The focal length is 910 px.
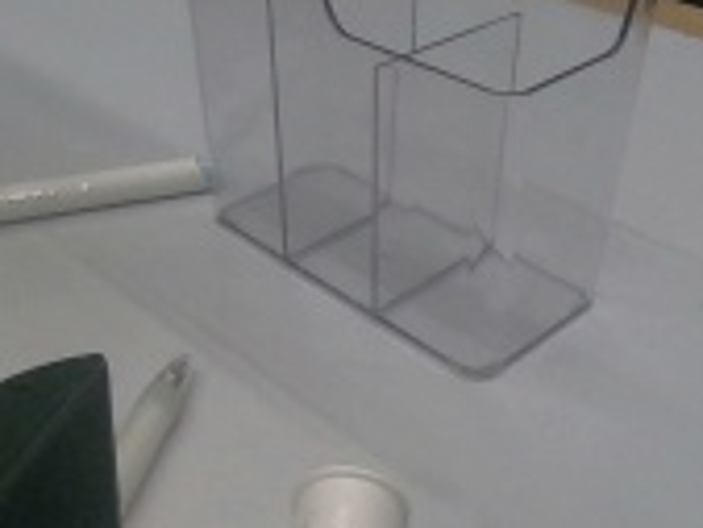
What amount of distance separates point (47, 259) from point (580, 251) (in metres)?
0.174

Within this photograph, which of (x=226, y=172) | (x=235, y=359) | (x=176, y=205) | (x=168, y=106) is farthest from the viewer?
(x=168, y=106)

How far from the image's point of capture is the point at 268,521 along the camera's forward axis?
21.4cm

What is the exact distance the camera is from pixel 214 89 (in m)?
0.294

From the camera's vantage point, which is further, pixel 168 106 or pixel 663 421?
pixel 168 106

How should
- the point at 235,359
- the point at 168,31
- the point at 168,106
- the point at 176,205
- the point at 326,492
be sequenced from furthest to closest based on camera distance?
the point at 168,31, the point at 168,106, the point at 176,205, the point at 235,359, the point at 326,492

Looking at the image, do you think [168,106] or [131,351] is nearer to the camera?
[131,351]

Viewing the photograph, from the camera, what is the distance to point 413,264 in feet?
0.834

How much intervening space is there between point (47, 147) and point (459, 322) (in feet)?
0.674

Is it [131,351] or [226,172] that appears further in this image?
[226,172]

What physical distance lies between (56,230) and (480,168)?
16.9 cm

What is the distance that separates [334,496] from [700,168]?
0.240m

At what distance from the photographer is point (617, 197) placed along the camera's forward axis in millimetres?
341

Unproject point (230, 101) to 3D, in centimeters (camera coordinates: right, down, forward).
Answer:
(-3.8, -5.0, 29.0)

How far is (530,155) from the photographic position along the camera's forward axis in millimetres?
222

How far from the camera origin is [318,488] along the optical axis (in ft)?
0.628

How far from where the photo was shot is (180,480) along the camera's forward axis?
22.5cm

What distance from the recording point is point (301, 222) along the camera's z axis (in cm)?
28.7

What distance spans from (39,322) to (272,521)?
0.359 feet

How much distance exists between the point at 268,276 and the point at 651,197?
0.487ft

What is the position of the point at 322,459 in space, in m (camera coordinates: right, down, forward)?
(-0.008, 0.051, 0.231)

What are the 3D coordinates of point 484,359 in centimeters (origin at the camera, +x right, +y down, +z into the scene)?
(3.7, 2.7, 25.3)

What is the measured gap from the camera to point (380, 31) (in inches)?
11.45
